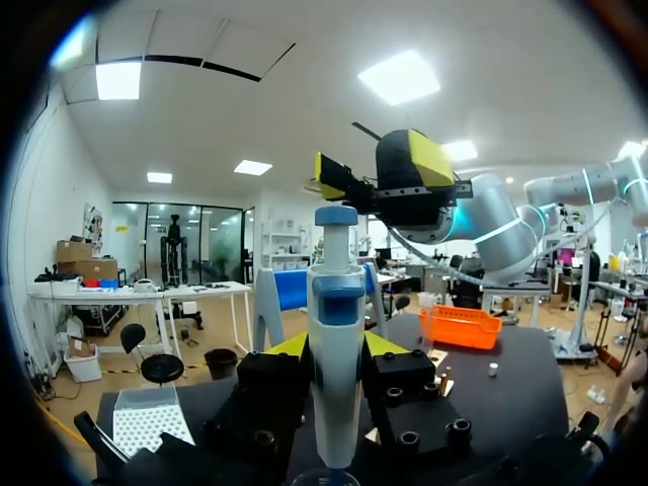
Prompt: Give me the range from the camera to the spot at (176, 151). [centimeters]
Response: It's roughly 245.8 cm from the lens.

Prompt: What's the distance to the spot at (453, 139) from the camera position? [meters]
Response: Looks like 2.382 m.

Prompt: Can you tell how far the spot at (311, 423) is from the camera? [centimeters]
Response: 28.9 cm, roughly.

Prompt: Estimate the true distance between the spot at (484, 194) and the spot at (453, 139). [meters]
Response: It comes to 2.971 m.

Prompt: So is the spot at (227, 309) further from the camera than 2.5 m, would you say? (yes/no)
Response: yes

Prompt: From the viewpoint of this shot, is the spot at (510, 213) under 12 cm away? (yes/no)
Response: no

